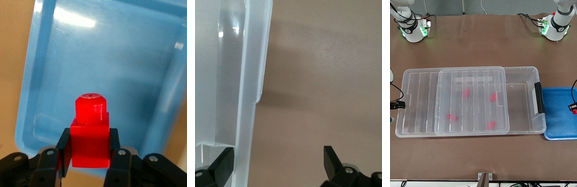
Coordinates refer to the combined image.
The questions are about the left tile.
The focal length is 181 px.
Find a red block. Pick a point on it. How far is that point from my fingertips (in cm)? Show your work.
Where the fingertips would meet: pixel (90, 145), depth ≈ 16.4 cm
Red block: pixel (90, 138), depth ≈ 13.8 cm
Forward = object depth - fingertip depth = 13.8 - 16.4 = -2.6 cm
Right of the fingertips ≈ 0.2 cm
Down from the fingertips ≈ -1.5 cm
Total distance = sqrt(forward^2 + right^2 + down^2) = sqrt((-2.6)^2 + 0.2^2 + (-1.5)^2) = 3.0 cm
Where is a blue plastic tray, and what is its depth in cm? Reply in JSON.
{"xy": [44, 24], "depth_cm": 29.5}
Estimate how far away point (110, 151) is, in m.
0.126
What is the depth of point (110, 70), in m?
0.317
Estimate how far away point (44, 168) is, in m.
0.094
